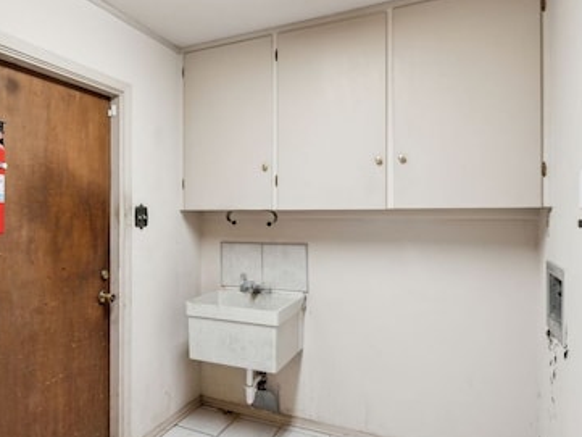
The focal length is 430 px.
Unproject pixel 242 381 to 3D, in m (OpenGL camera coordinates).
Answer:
(-0.35, -1.10, -2.92)

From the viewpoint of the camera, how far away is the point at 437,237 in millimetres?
2580

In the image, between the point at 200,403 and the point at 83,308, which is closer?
the point at 83,308

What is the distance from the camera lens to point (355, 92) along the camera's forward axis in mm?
2422

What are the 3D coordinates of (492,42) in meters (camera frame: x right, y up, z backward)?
(0.90, 0.82, -2.24)

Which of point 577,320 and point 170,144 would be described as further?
point 170,144

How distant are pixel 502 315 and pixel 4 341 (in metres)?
2.41

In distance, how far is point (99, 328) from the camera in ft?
7.01

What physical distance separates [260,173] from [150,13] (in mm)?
1081

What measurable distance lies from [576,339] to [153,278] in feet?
6.30

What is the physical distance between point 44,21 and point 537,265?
2.62 metres

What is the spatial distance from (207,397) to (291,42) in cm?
239

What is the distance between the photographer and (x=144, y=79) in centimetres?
236

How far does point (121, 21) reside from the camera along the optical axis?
7.14ft

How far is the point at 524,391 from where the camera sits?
8.12 ft

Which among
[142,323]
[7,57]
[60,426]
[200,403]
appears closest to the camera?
[7,57]

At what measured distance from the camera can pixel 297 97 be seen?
2.52 m

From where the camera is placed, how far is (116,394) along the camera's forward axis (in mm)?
2206

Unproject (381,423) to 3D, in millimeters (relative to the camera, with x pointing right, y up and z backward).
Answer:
(483, -1184, -2674)

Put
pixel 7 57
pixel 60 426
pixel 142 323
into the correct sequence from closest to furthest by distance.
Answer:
pixel 7 57 < pixel 60 426 < pixel 142 323

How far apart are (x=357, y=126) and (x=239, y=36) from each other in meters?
0.92

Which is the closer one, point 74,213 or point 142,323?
point 74,213

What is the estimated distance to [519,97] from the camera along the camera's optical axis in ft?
7.29
